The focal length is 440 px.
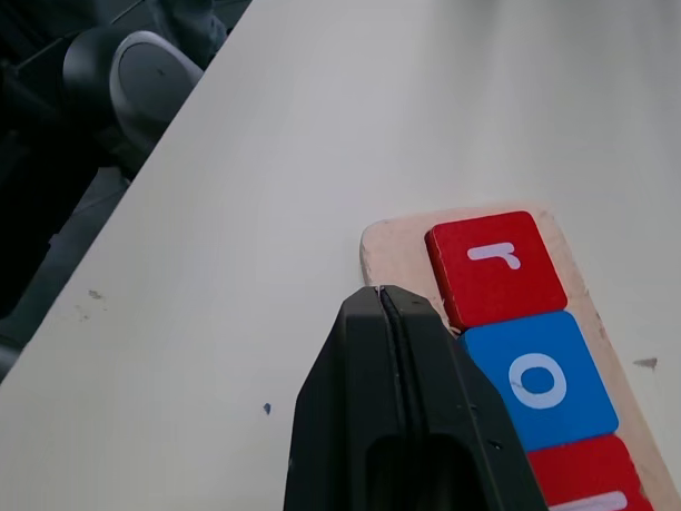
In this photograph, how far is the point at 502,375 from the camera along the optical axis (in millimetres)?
111

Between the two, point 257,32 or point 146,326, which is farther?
point 257,32

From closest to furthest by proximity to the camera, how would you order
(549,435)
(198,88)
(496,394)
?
(496,394) < (549,435) < (198,88)

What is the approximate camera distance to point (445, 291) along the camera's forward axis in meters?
0.125

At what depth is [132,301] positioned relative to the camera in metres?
0.142

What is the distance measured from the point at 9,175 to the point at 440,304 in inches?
10.24

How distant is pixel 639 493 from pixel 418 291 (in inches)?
2.79

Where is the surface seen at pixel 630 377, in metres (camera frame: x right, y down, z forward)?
(0.089, 0.038, 0.134)

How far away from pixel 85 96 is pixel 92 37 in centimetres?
4.2

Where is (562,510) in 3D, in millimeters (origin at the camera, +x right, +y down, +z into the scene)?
(50, 58, 98)

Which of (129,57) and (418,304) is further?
(129,57)

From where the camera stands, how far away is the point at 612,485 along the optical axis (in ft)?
0.333

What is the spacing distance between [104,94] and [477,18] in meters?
0.234

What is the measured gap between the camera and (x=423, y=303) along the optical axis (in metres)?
0.083

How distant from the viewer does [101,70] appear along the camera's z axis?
28.3 cm

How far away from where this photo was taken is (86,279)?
5.68 inches

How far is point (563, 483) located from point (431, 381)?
64 millimetres

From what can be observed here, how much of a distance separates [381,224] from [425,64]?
0.085 m

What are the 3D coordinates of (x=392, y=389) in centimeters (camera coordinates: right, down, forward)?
(0.7, 1.9, 6.3)

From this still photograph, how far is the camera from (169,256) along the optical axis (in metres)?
0.149

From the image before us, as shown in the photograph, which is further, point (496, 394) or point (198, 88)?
point (198, 88)

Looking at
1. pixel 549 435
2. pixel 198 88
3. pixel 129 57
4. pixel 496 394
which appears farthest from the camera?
pixel 129 57

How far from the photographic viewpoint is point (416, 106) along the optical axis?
17.8 cm
